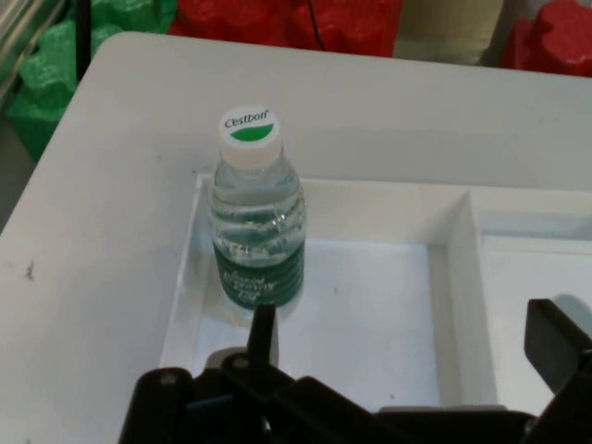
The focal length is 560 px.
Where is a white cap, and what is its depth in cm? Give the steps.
Location: (252, 142)
Edge pixels: (246, 105), (254, 170)
Size in pixels = √((254 − 246)² + (170 − 105)²) = 65 px
Real size ≈ 3.4 cm
Distance from the camera = focal length × real size / size in pixels = 560 × 3.4 / 65 = 29.3 cm
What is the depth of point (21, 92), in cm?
69.2
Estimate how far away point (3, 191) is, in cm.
78.9
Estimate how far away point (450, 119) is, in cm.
54.0
